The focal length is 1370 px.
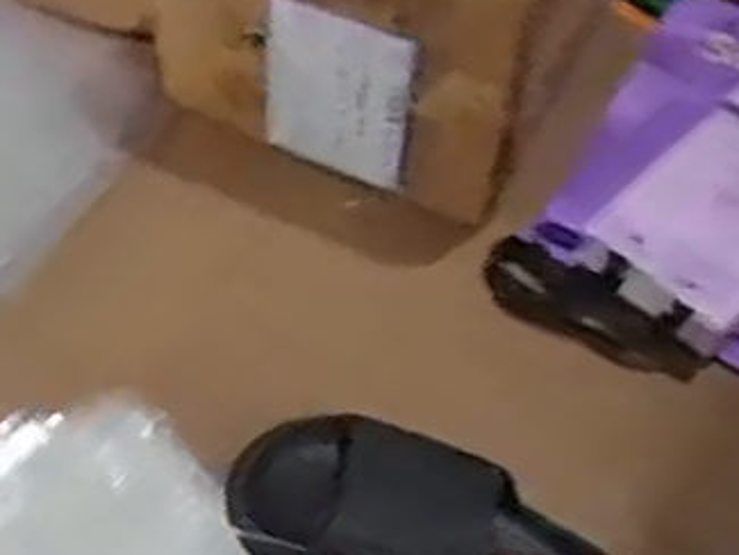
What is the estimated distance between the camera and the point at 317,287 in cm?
99.0

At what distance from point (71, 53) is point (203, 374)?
0.266 meters

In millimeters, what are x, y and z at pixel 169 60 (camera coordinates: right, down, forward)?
(-149, -162, 1012)

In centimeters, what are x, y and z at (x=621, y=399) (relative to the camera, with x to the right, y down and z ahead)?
(17.0, 8.2, 94.9)

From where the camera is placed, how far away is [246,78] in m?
1.008

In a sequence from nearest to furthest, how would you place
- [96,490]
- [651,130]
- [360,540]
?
1. [360,540]
2. [96,490]
3. [651,130]

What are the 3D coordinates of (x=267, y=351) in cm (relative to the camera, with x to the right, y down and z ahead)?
(-7.5, 5.4, 99.5)

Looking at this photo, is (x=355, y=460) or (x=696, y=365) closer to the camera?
(x=355, y=460)

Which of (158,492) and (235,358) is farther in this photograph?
(235,358)

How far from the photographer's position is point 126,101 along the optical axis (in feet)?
3.414

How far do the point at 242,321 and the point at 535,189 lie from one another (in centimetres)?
23.8

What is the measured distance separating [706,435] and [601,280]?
125 mm

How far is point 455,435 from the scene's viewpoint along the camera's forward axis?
0.989 meters

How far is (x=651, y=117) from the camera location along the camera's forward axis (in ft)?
3.557

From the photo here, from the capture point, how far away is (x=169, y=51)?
1.009 metres

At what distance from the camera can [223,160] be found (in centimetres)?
105.6

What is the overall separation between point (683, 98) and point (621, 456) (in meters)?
0.294

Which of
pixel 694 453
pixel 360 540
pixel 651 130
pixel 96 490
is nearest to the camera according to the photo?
pixel 360 540

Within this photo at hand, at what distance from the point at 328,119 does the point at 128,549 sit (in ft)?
1.132

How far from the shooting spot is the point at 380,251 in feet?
3.560

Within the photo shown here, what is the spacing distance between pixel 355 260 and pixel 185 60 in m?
0.196

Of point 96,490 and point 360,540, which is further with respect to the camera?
point 96,490

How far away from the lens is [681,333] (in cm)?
95.5
